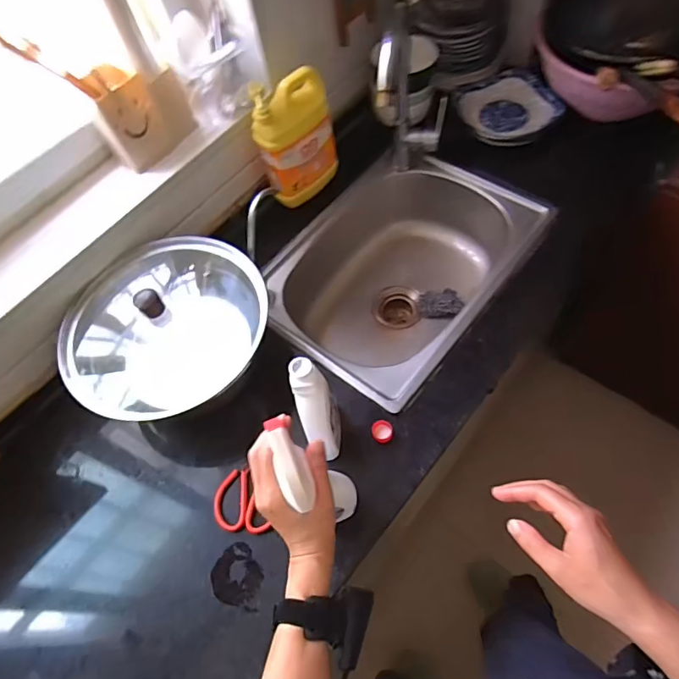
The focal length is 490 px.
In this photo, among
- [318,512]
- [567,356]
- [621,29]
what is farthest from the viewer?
[567,356]

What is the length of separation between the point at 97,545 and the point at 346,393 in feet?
4.283

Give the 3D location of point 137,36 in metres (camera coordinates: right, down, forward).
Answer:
(-0.291, -0.436, 0.744)

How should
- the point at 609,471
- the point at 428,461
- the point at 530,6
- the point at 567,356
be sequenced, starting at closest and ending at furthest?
the point at 428,461, the point at 530,6, the point at 609,471, the point at 567,356

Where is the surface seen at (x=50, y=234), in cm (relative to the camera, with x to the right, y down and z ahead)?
(-45.9, -16.6, 80.2)

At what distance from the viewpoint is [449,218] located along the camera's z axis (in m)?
1.012

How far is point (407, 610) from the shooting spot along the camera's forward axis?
1.555 metres

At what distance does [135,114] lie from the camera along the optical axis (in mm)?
793

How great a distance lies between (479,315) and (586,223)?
777 millimetres

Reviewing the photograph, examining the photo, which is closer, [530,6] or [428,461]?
[428,461]

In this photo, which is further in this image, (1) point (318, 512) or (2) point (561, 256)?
(2) point (561, 256)

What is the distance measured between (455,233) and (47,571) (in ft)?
5.224

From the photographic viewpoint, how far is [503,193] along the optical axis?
0.928 m

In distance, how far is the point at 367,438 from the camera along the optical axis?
750 millimetres

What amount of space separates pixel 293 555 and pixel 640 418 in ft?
3.929

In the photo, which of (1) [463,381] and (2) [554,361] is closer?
(1) [463,381]

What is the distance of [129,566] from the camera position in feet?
5.391

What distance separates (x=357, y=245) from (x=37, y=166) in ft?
1.824

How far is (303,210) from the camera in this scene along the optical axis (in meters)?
1.024

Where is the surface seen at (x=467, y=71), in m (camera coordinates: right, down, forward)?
(0.264, -0.546, 1.027)

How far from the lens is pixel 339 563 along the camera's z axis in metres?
0.660

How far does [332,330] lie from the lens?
1.021 meters

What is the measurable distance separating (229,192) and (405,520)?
1200 millimetres
